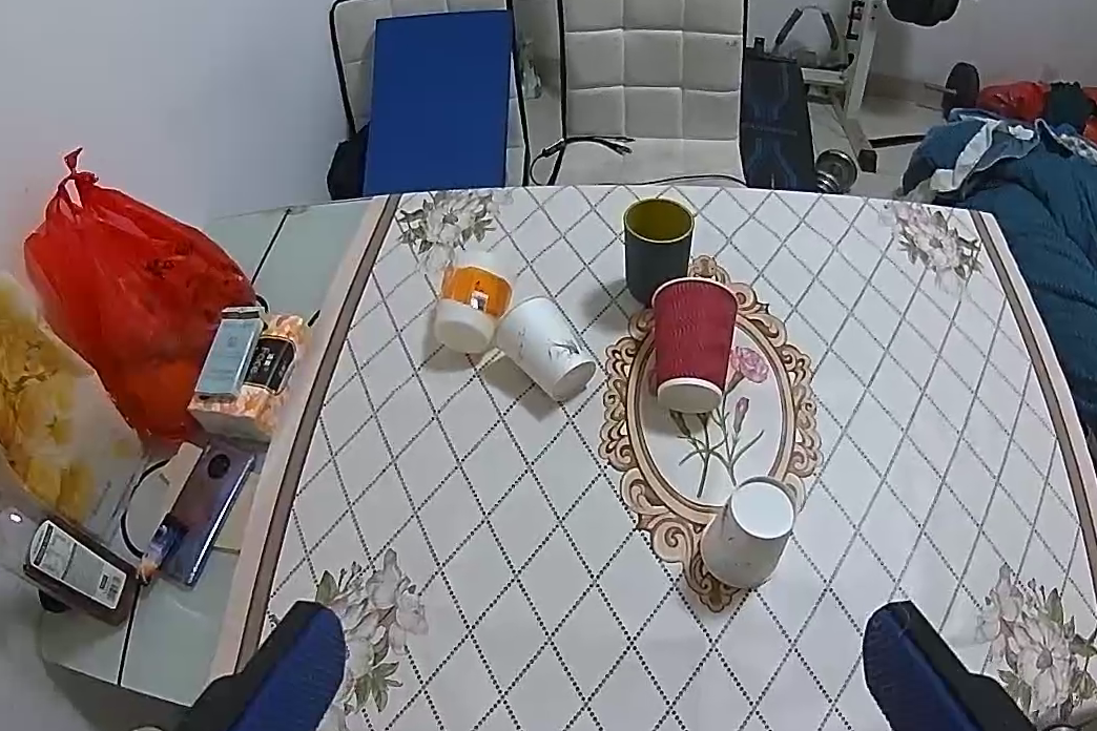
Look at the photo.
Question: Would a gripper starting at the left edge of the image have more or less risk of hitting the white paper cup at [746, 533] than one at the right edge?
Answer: less

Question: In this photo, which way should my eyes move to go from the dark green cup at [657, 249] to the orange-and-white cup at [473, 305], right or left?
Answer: left

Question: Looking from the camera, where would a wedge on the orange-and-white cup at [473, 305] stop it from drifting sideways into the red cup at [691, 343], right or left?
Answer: right

